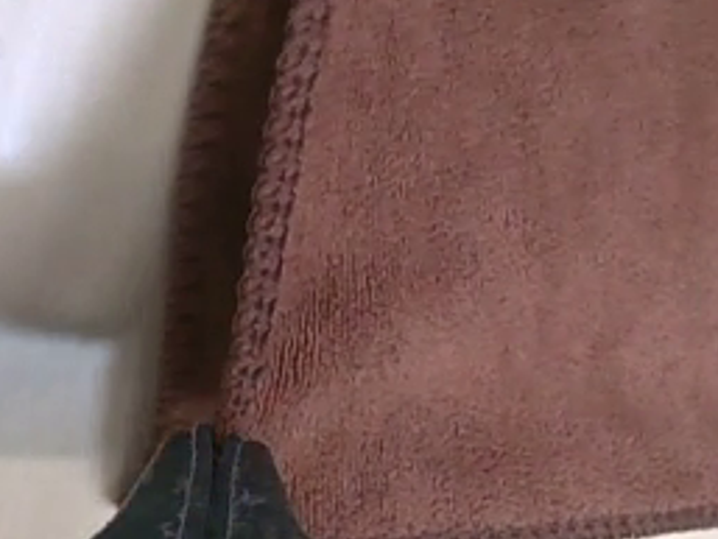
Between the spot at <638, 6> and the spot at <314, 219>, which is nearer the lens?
The spot at <314, 219>

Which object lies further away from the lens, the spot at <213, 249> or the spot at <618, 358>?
The spot at <618, 358>

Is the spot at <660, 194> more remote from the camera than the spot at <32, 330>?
Yes

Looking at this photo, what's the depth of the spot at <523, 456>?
21 centimeters

